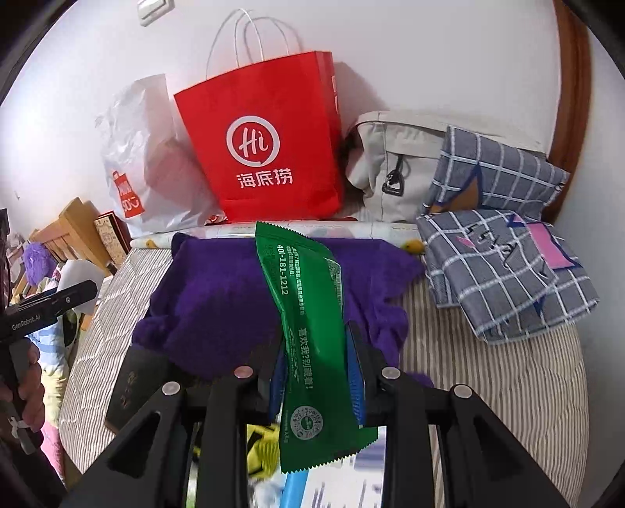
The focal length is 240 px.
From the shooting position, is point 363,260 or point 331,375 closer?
point 331,375

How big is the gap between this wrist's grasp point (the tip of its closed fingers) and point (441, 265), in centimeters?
19.1

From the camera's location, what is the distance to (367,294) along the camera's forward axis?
28.6 centimetres

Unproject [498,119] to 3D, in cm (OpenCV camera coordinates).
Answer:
(34.3, -27.7, 29.4)

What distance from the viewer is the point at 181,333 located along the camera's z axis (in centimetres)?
29.4

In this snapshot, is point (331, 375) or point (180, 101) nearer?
point (331, 375)

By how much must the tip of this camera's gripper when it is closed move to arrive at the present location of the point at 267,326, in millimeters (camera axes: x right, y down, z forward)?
(-63, 39, 158)

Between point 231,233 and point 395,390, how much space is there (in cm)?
35.3

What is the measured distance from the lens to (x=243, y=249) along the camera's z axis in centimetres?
35.5

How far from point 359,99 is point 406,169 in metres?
0.161

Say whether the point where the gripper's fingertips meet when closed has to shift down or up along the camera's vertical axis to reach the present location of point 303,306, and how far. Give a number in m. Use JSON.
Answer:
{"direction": "up", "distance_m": 0.019}

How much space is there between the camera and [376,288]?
272 millimetres

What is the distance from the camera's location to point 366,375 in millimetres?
75

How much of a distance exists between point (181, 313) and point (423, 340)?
33.6cm

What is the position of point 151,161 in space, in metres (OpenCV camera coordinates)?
(-0.282, -0.178, 0.308)

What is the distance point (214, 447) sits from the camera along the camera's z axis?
4.3cm

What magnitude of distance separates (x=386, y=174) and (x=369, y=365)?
1.031ft

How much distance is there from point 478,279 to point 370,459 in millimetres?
209

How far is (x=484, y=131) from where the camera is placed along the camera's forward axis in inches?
9.52

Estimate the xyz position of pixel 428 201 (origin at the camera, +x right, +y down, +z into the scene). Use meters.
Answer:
(0.158, -0.092, 0.309)

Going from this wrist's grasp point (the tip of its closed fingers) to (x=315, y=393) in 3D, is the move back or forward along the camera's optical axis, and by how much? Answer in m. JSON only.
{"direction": "back", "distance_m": 0.038}

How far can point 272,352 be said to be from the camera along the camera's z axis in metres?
0.086

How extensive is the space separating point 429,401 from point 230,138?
1.242ft

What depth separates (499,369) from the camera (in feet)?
0.670

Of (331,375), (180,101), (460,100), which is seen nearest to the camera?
(331,375)

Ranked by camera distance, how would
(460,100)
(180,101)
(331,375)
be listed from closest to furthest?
(331,375) < (180,101) < (460,100)

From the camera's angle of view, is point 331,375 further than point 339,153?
No
